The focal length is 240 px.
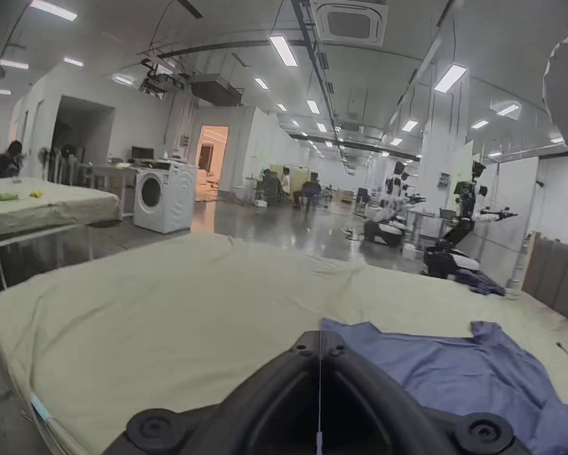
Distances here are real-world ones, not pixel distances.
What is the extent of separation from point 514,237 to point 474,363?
2.990 metres

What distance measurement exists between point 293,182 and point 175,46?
19.291ft

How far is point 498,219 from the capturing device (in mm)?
1996

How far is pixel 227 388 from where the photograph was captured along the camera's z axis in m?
0.323

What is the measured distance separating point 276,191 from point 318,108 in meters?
3.496

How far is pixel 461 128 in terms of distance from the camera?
195.76 inches

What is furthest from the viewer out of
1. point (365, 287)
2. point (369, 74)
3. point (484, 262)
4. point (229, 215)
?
point (369, 74)

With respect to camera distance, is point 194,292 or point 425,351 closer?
point 425,351

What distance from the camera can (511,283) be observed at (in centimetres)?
200.1

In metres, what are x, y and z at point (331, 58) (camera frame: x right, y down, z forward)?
(1.293, -5.326, 6.163)

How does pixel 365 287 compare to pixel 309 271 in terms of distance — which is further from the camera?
pixel 309 271

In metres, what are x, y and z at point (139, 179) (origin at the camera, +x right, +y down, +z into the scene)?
(-1.842, -0.596, 2.645)

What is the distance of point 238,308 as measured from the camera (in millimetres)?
588

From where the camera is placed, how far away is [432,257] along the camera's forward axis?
2420mm

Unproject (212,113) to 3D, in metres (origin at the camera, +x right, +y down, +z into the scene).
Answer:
(-2.543, -3.801, 7.335)

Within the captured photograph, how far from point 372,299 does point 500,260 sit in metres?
3.112

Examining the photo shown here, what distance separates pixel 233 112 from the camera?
7157 mm

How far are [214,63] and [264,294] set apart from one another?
327.36 inches

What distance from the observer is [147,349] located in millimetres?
368

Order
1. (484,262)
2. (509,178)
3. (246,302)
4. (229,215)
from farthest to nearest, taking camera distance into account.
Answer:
(229,215) → (484,262) → (509,178) → (246,302)

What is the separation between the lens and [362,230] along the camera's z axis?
499.2cm

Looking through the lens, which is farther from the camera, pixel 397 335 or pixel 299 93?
pixel 299 93

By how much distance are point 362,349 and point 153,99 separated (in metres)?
8.521
